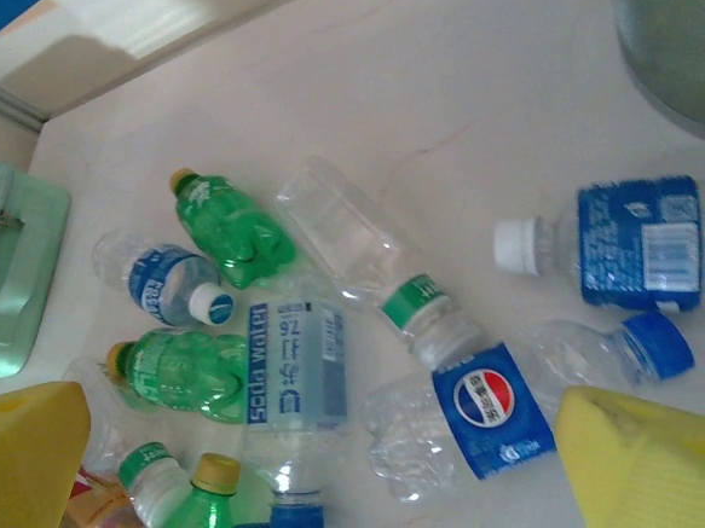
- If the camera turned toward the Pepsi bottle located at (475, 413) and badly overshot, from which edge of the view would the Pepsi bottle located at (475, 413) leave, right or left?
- Left.
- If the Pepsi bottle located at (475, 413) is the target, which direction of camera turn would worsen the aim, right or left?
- Left.
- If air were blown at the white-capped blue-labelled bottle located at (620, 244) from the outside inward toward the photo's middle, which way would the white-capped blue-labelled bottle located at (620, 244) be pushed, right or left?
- Left.
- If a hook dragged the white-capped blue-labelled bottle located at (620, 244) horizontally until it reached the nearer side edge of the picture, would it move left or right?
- Right.
